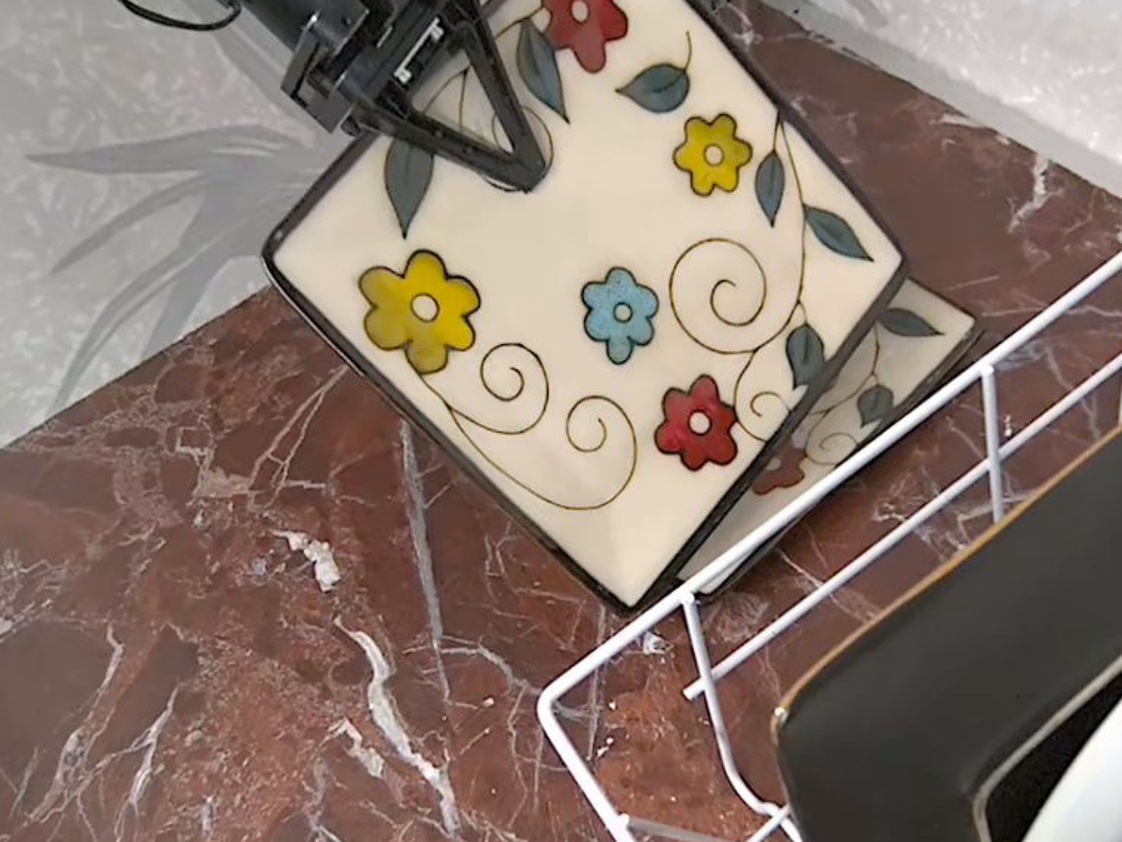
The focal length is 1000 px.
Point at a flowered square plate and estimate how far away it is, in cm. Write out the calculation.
Location: (611, 323)
Endpoints: (438, 440), (772, 91)
Apparent span = √((772 - 438)² + (440 - 91)²) = 483 px
Physical span ≈ 21.3 cm
Depth = focal length · physical span / apparent span = 1000 · 21.3 / 483 = 44.1 cm
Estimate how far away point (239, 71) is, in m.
0.652
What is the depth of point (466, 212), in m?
0.425
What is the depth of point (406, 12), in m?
0.380
